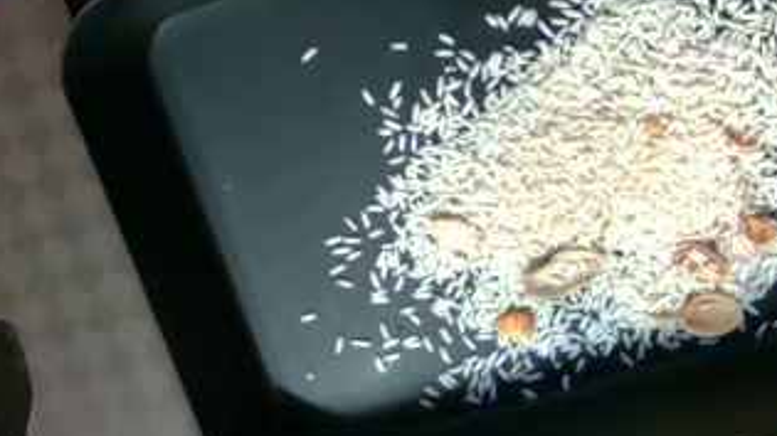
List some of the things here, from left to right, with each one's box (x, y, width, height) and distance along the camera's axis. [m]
- brown nut: [429, 212, 57, 44]; 0.269 m
- brown nut: [496, 308, 39, 37]; 0.272 m
- brown nut: [523, 246, 81, 55]; 0.269 m
- brown nut: [673, 239, 57, 44]; 0.264 m
- brown nut: [681, 293, 64, 47]; 0.267 m

